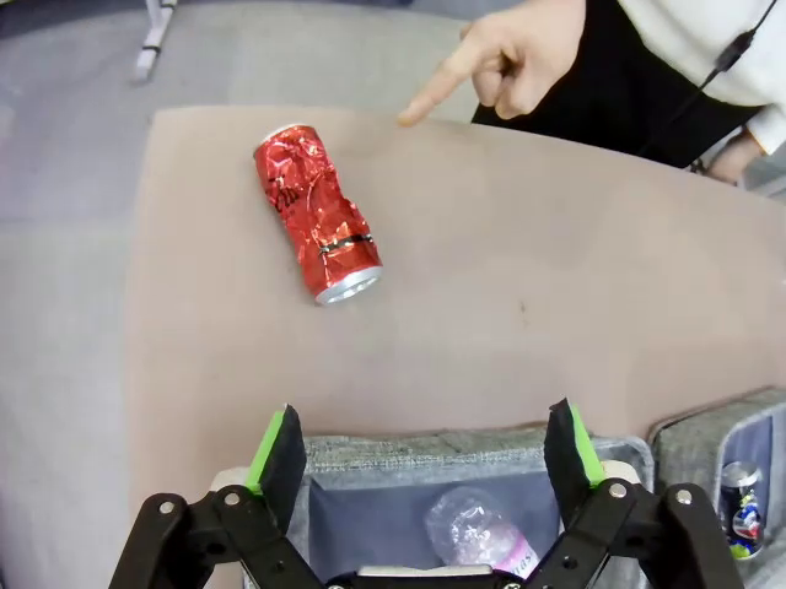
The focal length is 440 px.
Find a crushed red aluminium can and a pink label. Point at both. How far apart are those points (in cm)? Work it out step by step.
Crushed red aluminium can: at (328, 232), depth ≈ 29.4 cm
Pink label: at (525, 557), depth ≈ 29.2 cm
Gap across the image ≈ 28.2 cm
Depth gap = 29.4 - 29.2 = 0.2 cm
Total distance = sqrt(gap across the image^2 + depth gap^2) = sqrt(28.2^2 + 0.2^2) = 28.2 cm
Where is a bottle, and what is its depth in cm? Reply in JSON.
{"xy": [470, 533], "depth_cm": 30.0}
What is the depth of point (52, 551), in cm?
70.1
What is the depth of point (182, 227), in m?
0.310
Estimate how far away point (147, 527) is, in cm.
8.2
